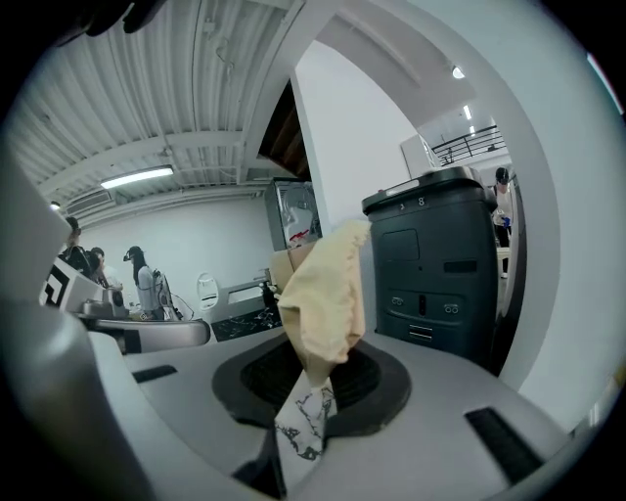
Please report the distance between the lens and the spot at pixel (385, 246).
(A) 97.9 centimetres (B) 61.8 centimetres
B
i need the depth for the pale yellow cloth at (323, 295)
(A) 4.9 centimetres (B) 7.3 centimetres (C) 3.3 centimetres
B
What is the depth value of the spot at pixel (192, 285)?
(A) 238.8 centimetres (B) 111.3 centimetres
A
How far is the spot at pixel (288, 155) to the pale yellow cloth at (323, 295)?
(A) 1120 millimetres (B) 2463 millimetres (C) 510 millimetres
B
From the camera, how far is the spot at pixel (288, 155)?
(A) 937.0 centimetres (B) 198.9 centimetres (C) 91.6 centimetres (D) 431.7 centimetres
B
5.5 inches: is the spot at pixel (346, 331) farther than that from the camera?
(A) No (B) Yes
A
